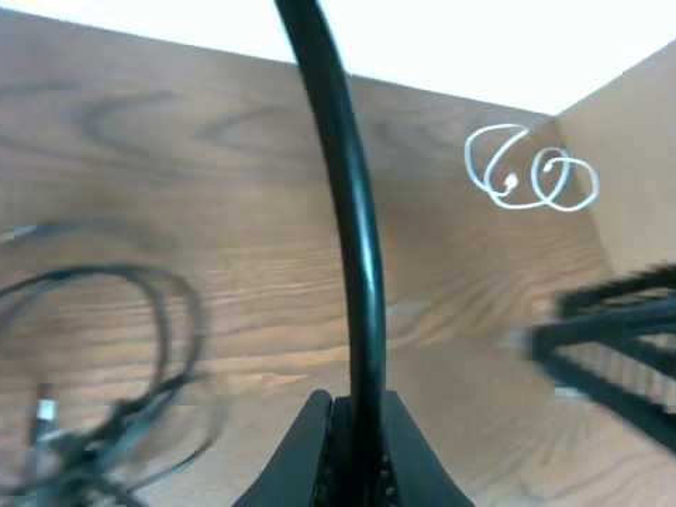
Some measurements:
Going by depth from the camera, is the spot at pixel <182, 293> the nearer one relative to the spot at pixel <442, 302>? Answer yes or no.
Yes
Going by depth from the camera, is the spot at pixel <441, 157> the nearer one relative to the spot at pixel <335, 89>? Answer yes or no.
No
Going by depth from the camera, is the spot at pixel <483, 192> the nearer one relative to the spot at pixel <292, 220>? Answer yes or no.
No
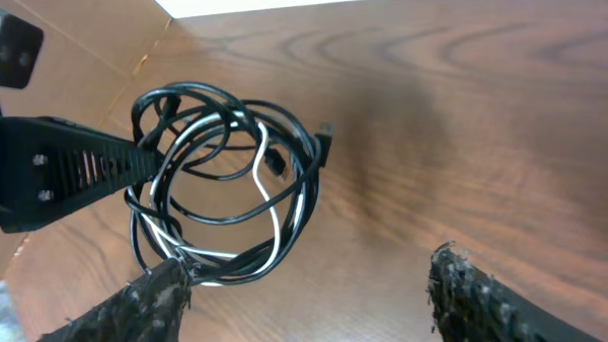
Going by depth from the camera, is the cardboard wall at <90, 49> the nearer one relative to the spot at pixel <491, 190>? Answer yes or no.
No
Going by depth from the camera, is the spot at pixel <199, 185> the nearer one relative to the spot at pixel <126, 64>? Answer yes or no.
Yes
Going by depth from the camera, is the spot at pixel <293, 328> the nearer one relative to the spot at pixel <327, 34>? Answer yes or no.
Yes
